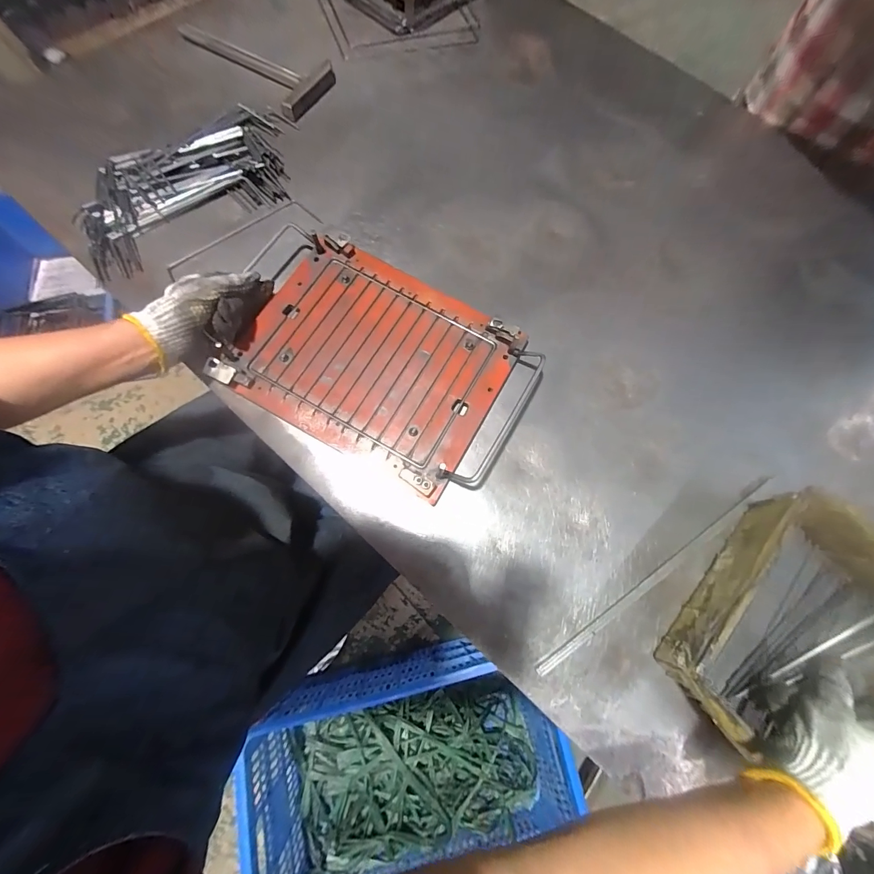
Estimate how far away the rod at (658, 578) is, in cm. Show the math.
Endpoints: (537, 673), (771, 479)
True size ≈ 33.2 cm
Apparent size = √((771 − 537)² + (673 − 479)²) = 304 px
Focal length ≈ 390 px
Distance = focal length × true size / apparent size = 390 × 33.2 / 304 = 42.6 cm
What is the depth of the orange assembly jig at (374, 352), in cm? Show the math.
Endpoints: (266, 304), (507, 437)
True size ≈ 33.2 cm
Apparent size = √((507 − 266)² + (437 − 304)²) = 275 px
Distance = focal length × true size / apparent size = 390 × 33.2 / 275 = 47.1 cm
